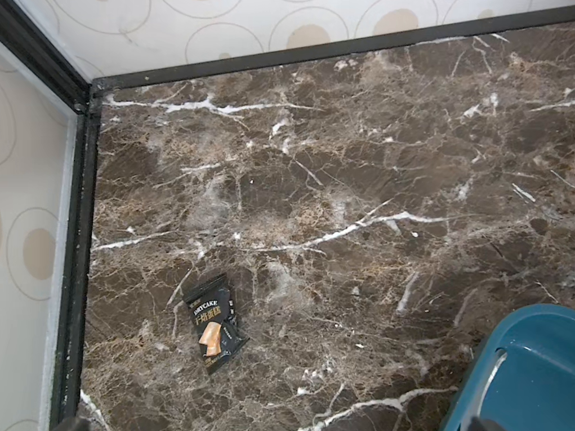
Prompt: What gripper opening do I need for the small black snack packet at column 210, row 303? Tell me briefly.
Response: Roughly 4.4 centimeters.

Prompt: how long the small black snack packet at column 210, row 303 is? Tell me briefly.
Response: 7.7 centimeters end to end.

